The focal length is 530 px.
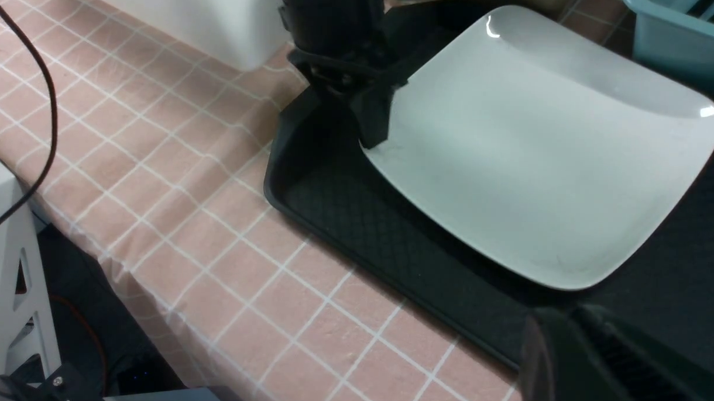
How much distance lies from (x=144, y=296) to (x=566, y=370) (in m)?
0.42

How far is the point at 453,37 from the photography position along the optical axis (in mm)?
549

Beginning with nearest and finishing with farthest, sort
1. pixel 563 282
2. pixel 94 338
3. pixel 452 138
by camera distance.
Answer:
1. pixel 563 282
2. pixel 452 138
3. pixel 94 338

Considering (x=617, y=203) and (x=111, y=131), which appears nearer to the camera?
(x=617, y=203)

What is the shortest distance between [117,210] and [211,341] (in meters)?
0.16

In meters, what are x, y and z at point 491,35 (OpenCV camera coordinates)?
(0.136, -0.166, 0.536)

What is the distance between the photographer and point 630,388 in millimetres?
84

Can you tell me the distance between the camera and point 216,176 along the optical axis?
0.48m

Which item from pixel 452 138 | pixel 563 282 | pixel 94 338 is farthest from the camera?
pixel 94 338

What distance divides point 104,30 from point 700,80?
0.61 m

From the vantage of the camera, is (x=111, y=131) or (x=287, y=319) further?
(x=111, y=131)

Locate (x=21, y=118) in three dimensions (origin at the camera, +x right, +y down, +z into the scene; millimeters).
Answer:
(-336, -82, 544)

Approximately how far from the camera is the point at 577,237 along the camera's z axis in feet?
1.38

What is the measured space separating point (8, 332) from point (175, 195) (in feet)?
0.71

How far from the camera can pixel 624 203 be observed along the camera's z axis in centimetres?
43.2

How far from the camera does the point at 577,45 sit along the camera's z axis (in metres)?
0.51

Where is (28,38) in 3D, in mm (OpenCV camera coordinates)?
(-366, -181, 606)

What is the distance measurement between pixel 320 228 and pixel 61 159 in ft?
0.86

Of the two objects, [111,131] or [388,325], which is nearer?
[388,325]

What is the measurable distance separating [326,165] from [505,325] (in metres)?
0.21

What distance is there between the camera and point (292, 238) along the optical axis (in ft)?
1.46

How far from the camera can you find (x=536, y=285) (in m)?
0.41

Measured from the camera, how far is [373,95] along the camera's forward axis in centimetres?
39.5
